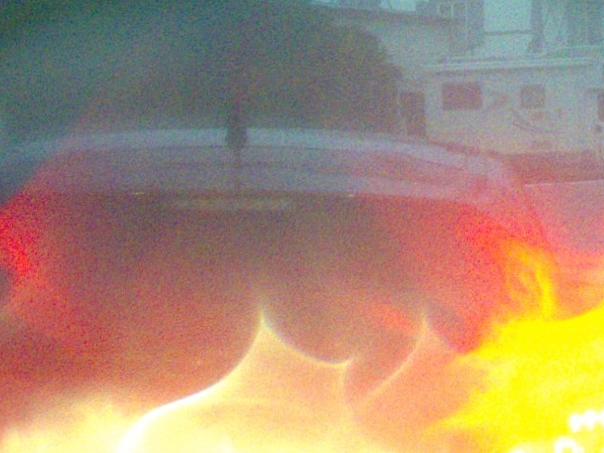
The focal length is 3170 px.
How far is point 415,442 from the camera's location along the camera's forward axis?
5557 mm

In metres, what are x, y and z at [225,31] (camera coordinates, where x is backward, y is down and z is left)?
(-39.82, -2.43, 0.96)

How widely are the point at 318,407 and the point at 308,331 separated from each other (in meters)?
0.13

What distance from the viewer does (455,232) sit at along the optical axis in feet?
18.8

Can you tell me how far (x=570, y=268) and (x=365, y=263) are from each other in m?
0.37

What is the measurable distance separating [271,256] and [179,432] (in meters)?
0.36

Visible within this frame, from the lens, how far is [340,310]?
5.58m

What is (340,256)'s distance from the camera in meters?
5.74

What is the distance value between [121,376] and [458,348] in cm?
60

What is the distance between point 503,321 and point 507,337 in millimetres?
63

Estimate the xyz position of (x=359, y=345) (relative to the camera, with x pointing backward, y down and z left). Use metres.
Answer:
(-5.63, 0.21, -0.10)

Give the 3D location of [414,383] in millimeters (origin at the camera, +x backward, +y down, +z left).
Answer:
(-5556, 271, -196)

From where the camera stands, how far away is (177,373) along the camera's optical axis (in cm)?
556

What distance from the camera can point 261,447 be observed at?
5.53 metres

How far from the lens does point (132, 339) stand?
18.2 feet

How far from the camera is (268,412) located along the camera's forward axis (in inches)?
221

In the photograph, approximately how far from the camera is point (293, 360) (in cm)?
558

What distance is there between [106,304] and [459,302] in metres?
0.62
